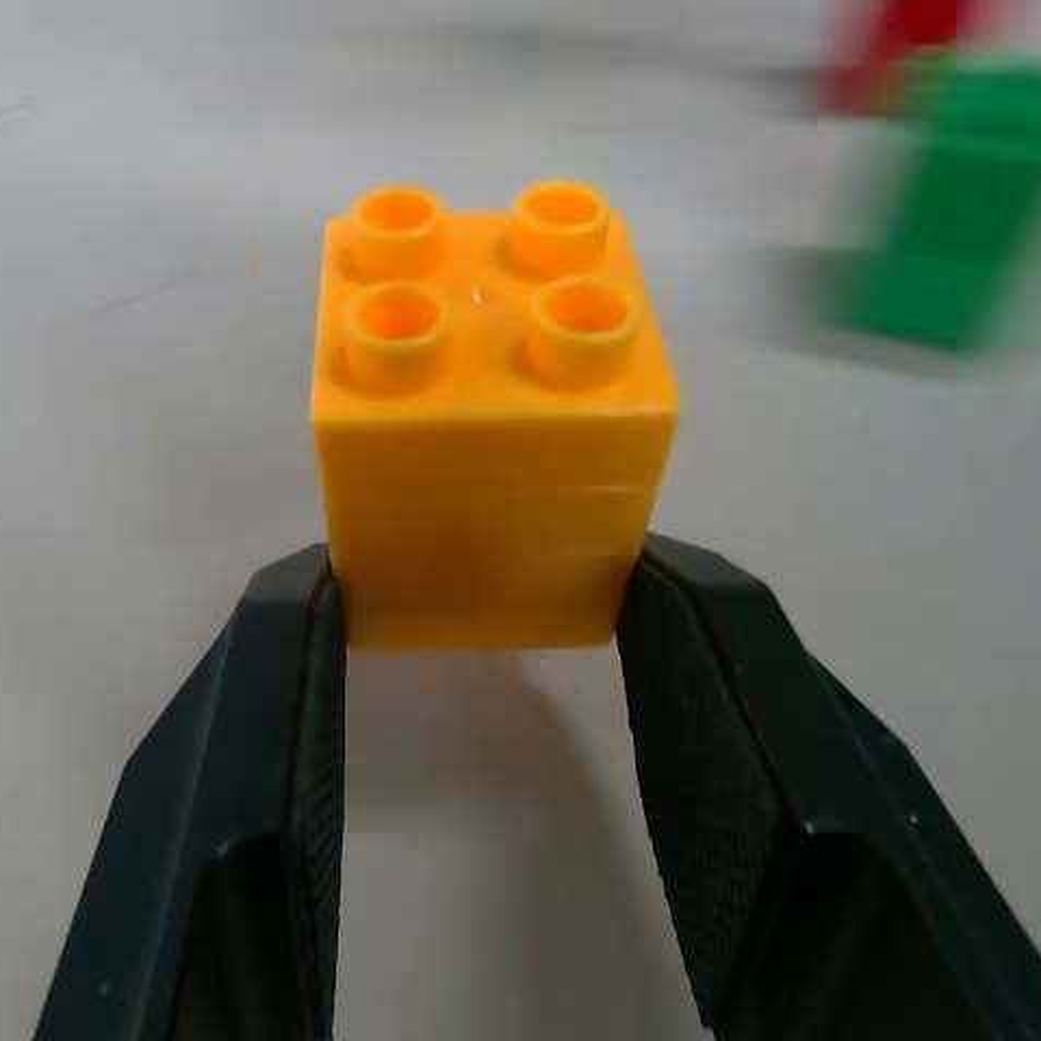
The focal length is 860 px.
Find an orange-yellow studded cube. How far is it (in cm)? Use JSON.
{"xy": [495, 395], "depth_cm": 7.5}
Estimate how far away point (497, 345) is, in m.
0.079
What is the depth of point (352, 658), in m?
0.106
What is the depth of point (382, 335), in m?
0.080
